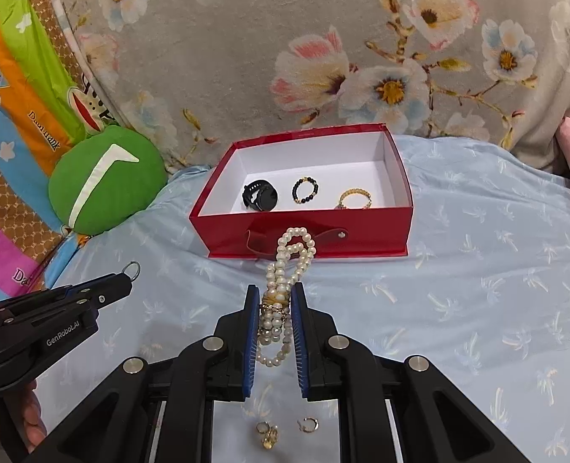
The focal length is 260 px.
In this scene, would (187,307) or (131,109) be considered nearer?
(187,307)

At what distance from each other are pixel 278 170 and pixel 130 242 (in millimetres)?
378

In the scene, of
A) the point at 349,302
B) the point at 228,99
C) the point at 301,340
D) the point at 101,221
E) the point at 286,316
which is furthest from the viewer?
the point at 101,221

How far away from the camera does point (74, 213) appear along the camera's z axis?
1.748 ft

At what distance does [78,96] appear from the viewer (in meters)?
0.496

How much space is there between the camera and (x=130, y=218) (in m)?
0.622

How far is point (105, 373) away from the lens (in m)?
0.278

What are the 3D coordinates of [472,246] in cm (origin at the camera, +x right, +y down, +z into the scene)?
(29.8, 2.4, 33.6)

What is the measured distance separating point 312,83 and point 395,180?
0.886 ft

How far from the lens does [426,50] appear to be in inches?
14.70

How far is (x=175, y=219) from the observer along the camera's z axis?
0.551 meters

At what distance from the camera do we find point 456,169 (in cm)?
43.9

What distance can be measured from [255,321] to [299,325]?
17mm

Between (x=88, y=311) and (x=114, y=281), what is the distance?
57 millimetres

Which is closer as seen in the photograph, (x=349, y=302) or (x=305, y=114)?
(x=349, y=302)

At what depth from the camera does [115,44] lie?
1.337 feet

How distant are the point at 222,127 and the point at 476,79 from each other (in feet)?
2.029

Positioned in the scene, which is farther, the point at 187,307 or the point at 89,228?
the point at 89,228

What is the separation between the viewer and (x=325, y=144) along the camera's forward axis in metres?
0.511

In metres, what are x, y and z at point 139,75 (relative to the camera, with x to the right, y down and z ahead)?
(-0.353, -0.385, 0.485)

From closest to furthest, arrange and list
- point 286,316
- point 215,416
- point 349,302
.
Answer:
point 286,316 → point 215,416 → point 349,302

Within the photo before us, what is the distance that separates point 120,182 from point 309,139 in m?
0.506

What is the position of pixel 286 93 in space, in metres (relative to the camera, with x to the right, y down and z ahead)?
(0.005, -0.302, 0.516)
